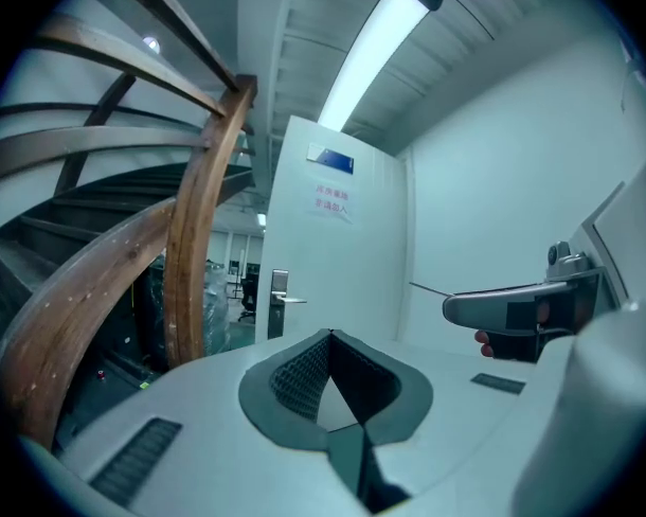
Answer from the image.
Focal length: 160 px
**what is distance of the spot at pixel (262, 195) to the camera
Use a full sentence.**
From the lens, the spot at pixel (262, 195) is about 2.648 m away.

**How much distance lies between the spot at pixel (446, 334) and the lock plate seen at (277, 305), point to point? Use a full sentence.**
The lock plate seen at (277, 305) lies at a distance from the spot at pixel (446, 334) of about 0.861 m.

**What is the depth value of the lock plate seen at (277, 305)? Use a full sentence.**
Along the camera's viewing axis, the lock plate seen at (277, 305) is 0.695 m out.

**Less than 0.4 m between the lens and the spot at pixel (446, 334)? Return a boolean.**
False

**Please identify which of the spot at pixel (360, 400) and the spot at pixel (424, 131) is nearest the camera. Use a full sentence.**
Between the spot at pixel (360, 400) and the spot at pixel (424, 131), the one that comes first in depth is the spot at pixel (360, 400).

**Determine the distance from the spot at pixel (328, 195) to the spot at pixel (262, 195). Use a full sentence.**
The segment joining the spot at pixel (328, 195) and the spot at pixel (262, 195) has a length of 2.317 m.

